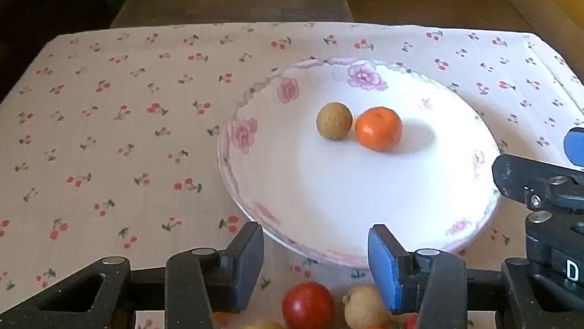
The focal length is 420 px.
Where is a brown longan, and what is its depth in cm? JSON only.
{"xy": [334, 121], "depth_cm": 28.9}
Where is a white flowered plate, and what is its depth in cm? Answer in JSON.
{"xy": [348, 200], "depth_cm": 26.2}
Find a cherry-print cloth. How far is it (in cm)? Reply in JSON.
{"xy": [71, 151], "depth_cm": 27.2}
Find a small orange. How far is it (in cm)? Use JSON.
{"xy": [377, 128], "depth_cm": 28.0}
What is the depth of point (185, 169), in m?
0.28
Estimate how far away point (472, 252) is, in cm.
24.4
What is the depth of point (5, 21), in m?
0.33
